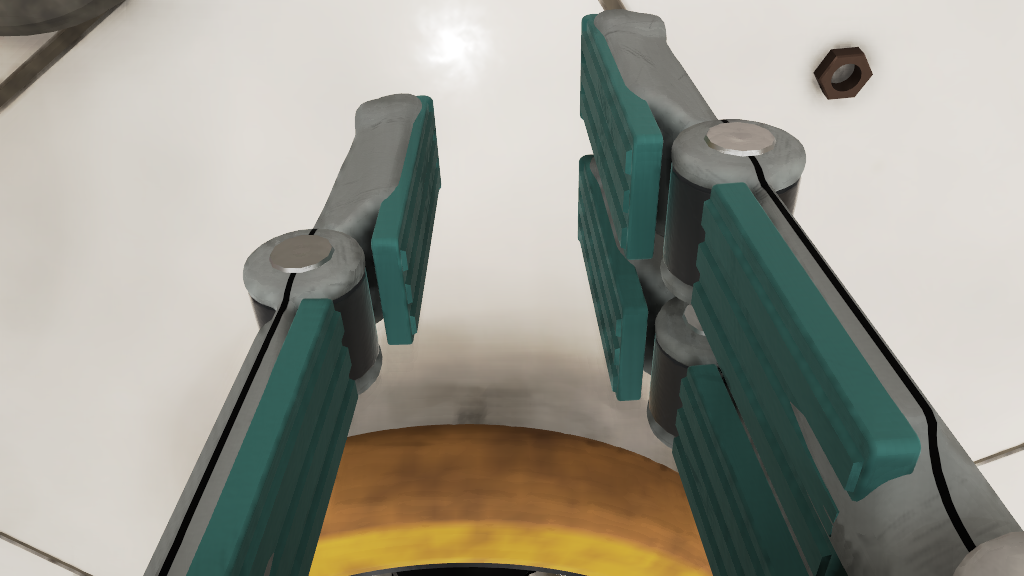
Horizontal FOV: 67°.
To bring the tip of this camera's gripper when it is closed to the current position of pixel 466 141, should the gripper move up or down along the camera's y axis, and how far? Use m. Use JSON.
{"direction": "up", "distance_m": 0.033}

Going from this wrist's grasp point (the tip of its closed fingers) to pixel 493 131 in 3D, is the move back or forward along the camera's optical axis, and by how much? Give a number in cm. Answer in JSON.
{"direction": "forward", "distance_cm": 13.5}

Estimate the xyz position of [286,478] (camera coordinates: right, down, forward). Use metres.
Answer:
(-0.021, 0.018, 0.073)

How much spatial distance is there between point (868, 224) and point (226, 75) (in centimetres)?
23.5

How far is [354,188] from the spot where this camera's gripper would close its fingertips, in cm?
2.9

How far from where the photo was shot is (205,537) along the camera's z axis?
0.212 feet

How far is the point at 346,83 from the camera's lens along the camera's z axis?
9.89 inches

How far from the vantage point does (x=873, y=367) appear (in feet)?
0.195

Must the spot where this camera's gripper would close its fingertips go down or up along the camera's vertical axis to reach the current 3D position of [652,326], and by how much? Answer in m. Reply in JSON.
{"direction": "down", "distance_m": 0.023}

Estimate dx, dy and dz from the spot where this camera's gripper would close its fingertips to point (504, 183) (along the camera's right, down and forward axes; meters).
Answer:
(-0.002, -0.020, 0.148)

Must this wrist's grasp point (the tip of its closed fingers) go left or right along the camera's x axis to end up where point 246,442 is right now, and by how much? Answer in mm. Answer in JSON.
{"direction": "left", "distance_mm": 25}

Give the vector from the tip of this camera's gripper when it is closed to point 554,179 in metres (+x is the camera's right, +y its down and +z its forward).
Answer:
(0.015, -0.021, 0.148)

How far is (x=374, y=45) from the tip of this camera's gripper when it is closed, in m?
0.135

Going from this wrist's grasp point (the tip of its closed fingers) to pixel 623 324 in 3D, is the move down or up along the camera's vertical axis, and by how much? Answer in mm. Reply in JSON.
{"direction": "down", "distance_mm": 22}

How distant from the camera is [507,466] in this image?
268 mm

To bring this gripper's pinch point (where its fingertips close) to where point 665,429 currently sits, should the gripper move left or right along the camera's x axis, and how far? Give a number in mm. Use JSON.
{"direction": "right", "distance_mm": 22}

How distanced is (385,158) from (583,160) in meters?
0.042

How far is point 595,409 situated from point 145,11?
238 mm

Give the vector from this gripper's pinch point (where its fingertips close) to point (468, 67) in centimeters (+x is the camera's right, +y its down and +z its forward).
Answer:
(-1.4, -5.3, 12.0)

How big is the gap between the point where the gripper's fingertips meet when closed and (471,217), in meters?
0.158
